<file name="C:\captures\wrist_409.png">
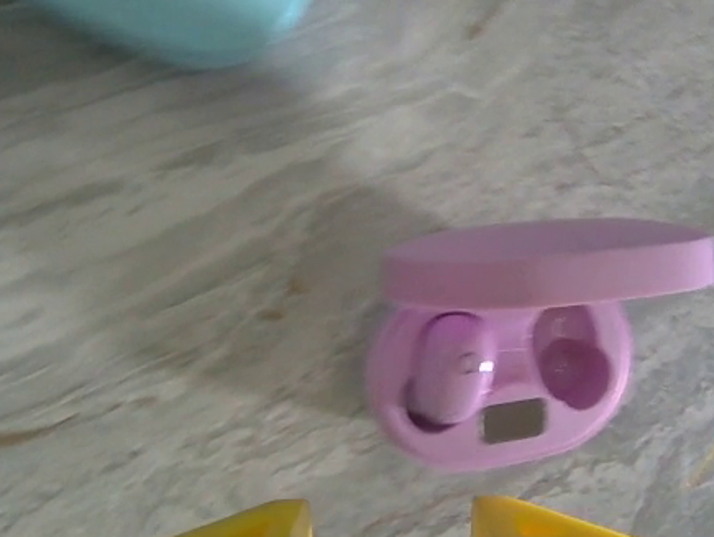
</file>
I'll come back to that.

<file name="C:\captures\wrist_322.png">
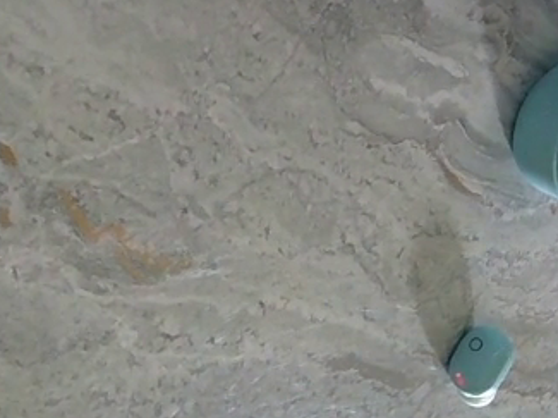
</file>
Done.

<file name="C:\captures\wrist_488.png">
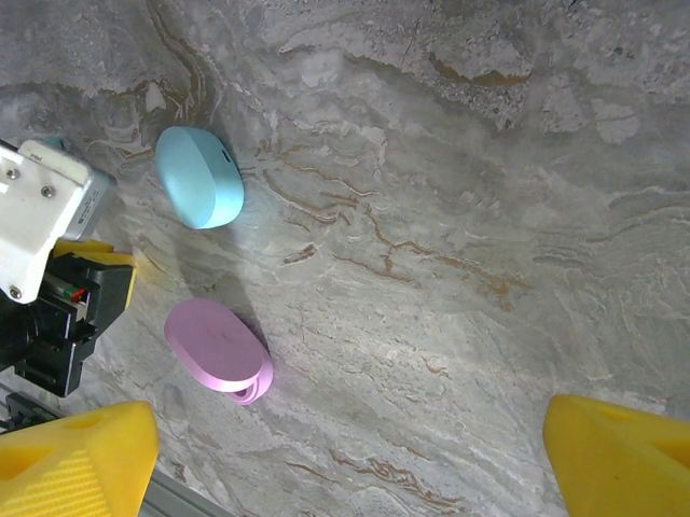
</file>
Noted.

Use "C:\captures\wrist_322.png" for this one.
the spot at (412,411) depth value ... 0.214 m
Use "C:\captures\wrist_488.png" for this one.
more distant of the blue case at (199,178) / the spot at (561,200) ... The blue case at (199,178)
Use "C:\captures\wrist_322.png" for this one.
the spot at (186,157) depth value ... 0.128 m
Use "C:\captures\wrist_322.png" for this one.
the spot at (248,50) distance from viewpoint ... 0.127 m
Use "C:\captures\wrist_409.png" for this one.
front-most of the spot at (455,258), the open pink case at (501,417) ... The spot at (455,258)
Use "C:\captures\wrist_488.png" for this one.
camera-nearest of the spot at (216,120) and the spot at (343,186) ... The spot at (343,186)
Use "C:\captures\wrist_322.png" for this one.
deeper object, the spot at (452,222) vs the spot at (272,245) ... The spot at (452,222)
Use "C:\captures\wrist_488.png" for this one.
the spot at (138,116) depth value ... 0.282 m
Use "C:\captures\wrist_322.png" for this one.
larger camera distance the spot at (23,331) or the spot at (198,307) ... The spot at (198,307)
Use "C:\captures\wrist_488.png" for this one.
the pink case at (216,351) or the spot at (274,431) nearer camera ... The pink case at (216,351)
